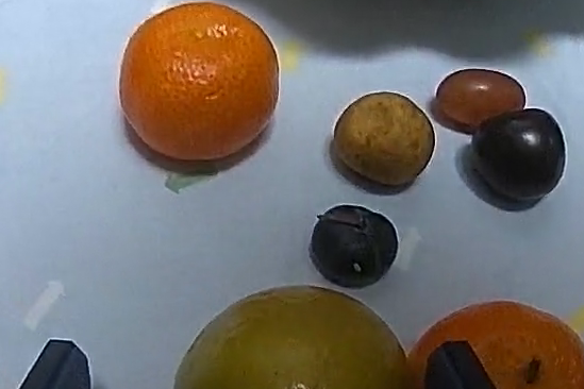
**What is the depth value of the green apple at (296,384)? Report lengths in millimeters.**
109

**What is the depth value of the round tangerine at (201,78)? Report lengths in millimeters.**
164

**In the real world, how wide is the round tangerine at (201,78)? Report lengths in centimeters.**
4.2

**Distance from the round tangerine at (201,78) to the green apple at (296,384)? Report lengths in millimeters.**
85

